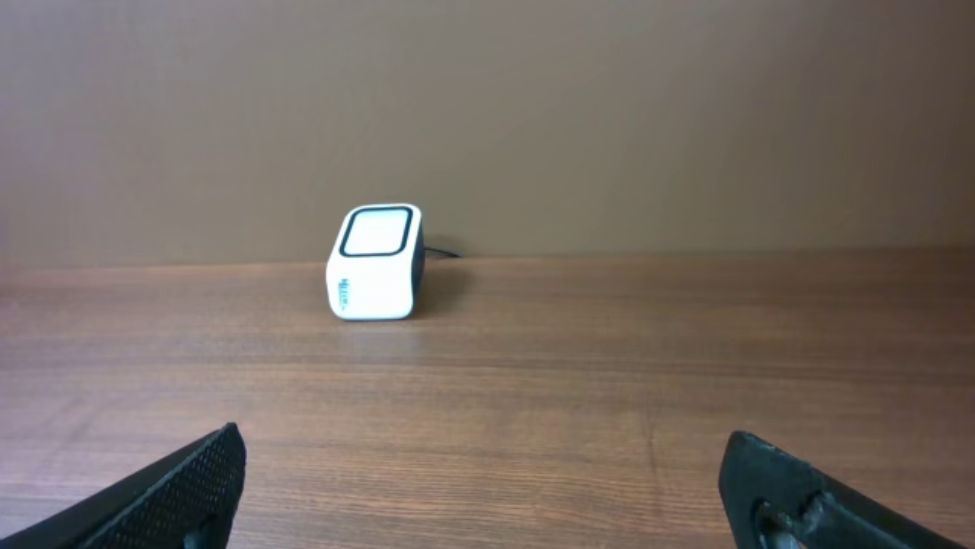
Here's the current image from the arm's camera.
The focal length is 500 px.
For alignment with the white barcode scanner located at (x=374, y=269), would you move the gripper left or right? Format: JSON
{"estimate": "left"}

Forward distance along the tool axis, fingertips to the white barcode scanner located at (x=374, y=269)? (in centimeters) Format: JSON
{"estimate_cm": 37.9}

